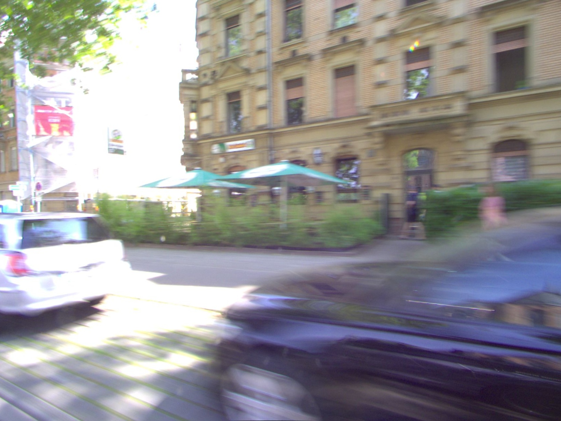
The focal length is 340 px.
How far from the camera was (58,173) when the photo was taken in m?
26.0

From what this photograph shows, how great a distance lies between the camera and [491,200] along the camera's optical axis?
666 centimetres

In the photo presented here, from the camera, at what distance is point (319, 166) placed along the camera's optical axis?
631 inches

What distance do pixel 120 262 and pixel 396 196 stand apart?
11.9m

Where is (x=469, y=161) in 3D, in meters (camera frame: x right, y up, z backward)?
(7.08, 1.76, -13.21)

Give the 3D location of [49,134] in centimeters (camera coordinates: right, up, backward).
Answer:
(-1704, 540, -2492)

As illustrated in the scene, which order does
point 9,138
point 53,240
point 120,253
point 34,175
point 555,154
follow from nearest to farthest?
point 53,240
point 120,253
point 555,154
point 34,175
point 9,138

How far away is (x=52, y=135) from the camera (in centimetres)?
2485

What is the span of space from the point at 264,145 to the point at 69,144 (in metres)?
17.0

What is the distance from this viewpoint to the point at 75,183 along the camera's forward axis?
2760 cm

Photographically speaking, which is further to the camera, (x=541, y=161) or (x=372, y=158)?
(x=372, y=158)

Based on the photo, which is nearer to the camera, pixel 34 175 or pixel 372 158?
pixel 372 158

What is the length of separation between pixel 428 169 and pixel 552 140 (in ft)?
12.8

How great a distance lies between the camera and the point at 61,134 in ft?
82.3

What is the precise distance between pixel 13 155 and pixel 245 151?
2538 centimetres

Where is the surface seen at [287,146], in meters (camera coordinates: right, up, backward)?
(0.35, 2.97, -16.80)

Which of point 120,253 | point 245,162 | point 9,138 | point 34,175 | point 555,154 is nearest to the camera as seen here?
point 120,253

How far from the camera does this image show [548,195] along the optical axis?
7142 millimetres

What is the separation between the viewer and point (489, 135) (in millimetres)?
12872

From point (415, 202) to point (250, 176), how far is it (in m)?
5.83

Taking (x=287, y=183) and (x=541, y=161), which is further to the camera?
(x=287, y=183)

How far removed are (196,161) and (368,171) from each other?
9.70 m

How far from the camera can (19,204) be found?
24.2 meters
